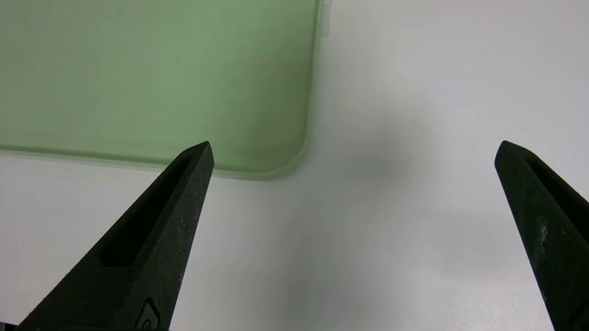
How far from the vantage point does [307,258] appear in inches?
10.35

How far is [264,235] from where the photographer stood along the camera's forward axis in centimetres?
27.3

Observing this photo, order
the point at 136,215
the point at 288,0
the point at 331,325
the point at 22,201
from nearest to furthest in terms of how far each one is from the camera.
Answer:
the point at 136,215 < the point at 331,325 < the point at 288,0 < the point at 22,201

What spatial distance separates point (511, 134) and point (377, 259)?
12.2cm

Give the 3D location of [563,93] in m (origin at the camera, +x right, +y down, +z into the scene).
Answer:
(0.176, -0.047, 0.229)

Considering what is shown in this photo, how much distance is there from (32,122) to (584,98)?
0.426m

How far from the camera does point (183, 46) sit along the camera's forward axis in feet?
0.997

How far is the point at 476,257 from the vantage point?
23.4cm

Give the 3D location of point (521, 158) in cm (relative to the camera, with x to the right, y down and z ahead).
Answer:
(6.4, -0.2, 10.1)

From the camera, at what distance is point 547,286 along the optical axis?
0.277 feet

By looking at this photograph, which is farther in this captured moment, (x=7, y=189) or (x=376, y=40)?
(x=7, y=189)

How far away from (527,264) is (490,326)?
4.6 centimetres

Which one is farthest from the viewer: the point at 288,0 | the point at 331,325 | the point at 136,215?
the point at 288,0

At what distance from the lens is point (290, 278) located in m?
0.265

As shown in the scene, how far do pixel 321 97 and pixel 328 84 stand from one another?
0.034 feet

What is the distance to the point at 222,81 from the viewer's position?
29.2 cm

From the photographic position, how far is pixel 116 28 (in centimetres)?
32.2

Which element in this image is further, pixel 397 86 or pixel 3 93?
pixel 3 93

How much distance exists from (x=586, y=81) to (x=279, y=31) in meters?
0.213

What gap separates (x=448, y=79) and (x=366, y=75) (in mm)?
57

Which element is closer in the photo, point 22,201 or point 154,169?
point 154,169

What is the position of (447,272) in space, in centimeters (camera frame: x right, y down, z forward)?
(10.1, 7.1, 23.7)

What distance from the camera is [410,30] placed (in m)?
0.260
